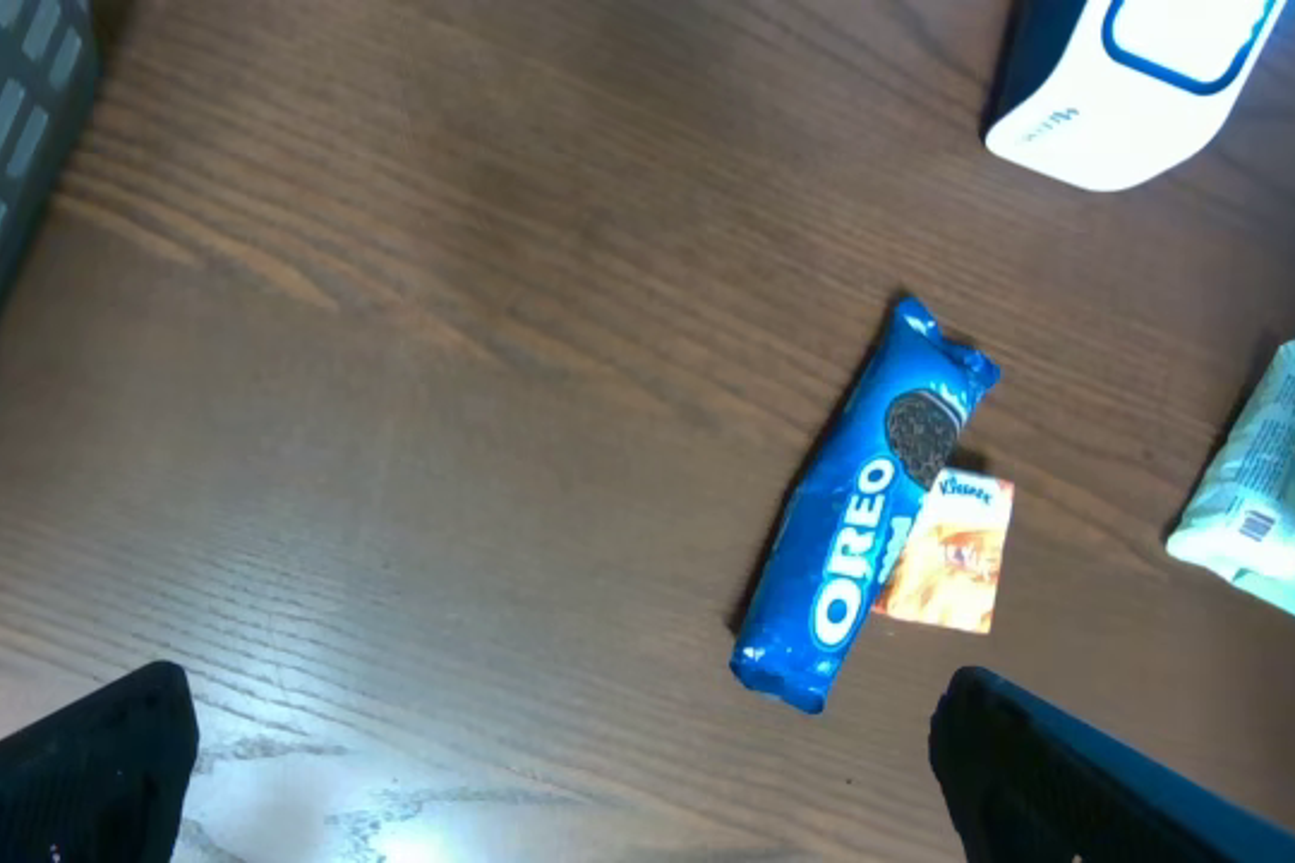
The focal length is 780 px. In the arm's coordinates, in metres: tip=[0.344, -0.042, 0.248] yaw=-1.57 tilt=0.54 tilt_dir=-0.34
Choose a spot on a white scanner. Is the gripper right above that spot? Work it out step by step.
White scanner: at (1125, 70)
Spot straight below the gripper: (443, 534)
Offset right in the picture ~ 0.289 m
Offset up in the picture ~ 0.210 m
Picture right, in the arm's axes = (cos(yaw), sin(yaw)) = (cos(-1.57), sin(-1.57)) = (0.001, -1.000)
Picture up, in the arm's axes = (-sin(yaw), cos(yaw)) = (1.000, 0.001)
Move = offset right * picture right + offset up * picture up = 0.289 * (0.001, -1.000) + 0.210 * (1.000, 0.001) = (0.210, -0.289) m
Goal = tip + move = (0.344, -0.042) + (0.210, -0.289) = (0.554, -0.331) m
Distance to move = sqrt(0.210**2 + (-0.289)**2) = 0.357 m
Lined up (within 0.02 m)? 0.357 >= 0.02, so no
